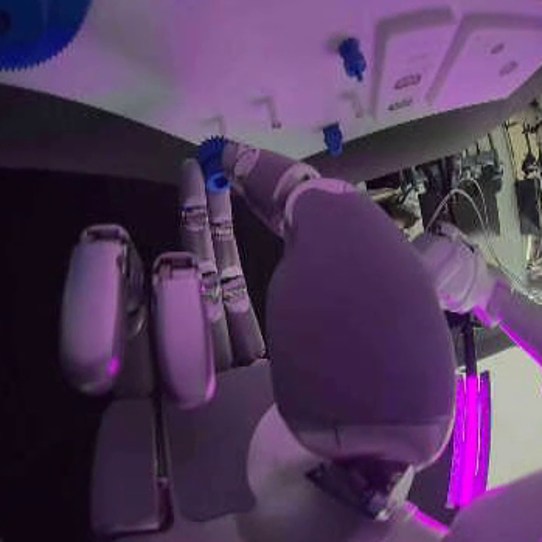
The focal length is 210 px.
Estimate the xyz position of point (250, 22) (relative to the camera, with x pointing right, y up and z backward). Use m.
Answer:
(-0.010, 0.100, -0.075)

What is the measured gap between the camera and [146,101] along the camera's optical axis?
10.5cm

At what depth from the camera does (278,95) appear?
0.461 ft

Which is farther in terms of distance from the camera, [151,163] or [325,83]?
[151,163]

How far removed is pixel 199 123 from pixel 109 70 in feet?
0.279

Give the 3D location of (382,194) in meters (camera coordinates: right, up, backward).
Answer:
(0.866, 0.452, -1.437)

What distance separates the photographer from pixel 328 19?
78 mm

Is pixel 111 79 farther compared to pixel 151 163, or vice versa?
pixel 151 163

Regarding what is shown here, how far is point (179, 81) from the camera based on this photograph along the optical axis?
10.0 centimetres

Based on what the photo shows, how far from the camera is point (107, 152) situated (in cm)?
14.3

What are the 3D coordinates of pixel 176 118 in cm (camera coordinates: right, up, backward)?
(-7.3, 9.2, -13.3)

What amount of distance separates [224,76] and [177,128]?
0.060 metres

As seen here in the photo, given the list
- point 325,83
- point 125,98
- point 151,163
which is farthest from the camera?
point 151,163

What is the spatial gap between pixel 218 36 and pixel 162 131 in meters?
0.092

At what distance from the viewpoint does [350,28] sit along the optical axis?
0.277 ft

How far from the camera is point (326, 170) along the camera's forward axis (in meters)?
0.376

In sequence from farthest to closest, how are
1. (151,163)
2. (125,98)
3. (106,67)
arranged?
(151,163), (125,98), (106,67)

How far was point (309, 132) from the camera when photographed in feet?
0.703

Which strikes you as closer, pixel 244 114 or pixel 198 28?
pixel 198 28

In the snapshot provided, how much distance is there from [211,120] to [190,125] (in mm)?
19

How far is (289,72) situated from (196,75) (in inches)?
2.50

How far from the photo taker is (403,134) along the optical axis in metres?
0.254

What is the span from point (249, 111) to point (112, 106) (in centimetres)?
10.6
